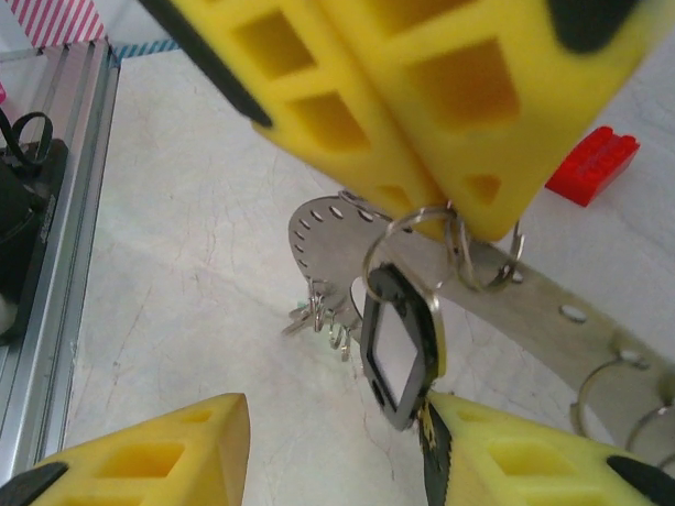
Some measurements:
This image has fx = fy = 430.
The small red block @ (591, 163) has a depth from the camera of 0.30m.
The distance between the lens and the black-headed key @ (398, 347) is 0.09m.
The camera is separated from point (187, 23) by 0.05m.
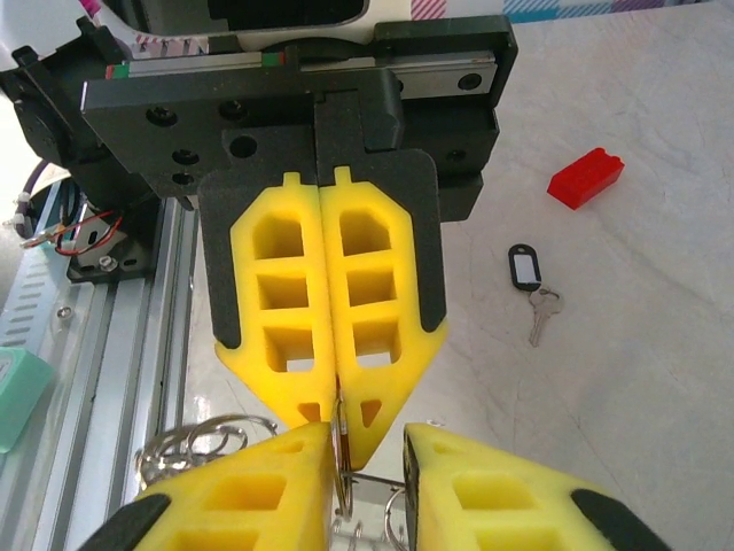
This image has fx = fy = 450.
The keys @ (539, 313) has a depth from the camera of 0.34m.
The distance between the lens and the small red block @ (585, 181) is 0.39m.
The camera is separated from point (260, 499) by 0.07m.
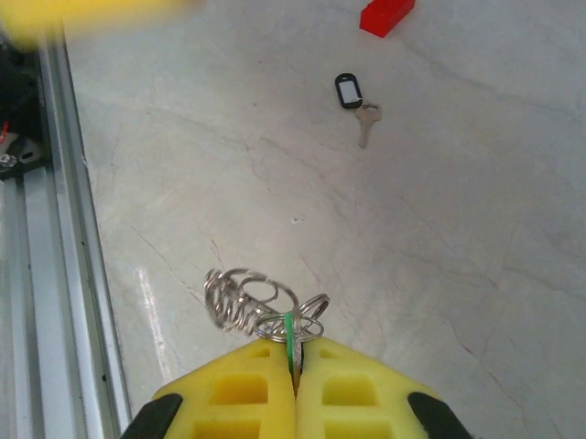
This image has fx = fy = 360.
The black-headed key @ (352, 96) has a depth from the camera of 0.35m.
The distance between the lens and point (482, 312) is 0.26m.
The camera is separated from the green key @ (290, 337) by 0.08m.
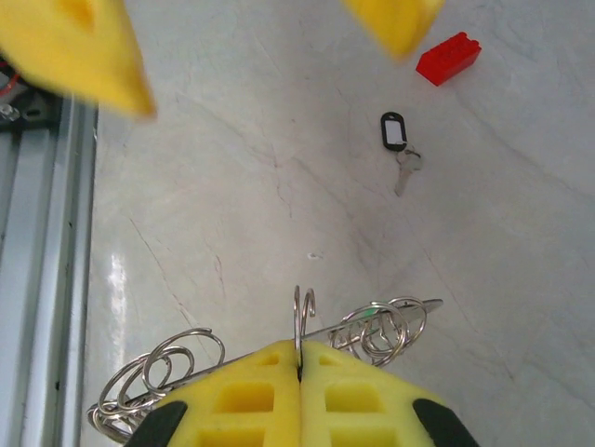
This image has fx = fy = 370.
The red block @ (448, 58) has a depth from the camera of 0.37m.
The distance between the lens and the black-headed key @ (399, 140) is 0.34m.
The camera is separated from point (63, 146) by 0.31m.
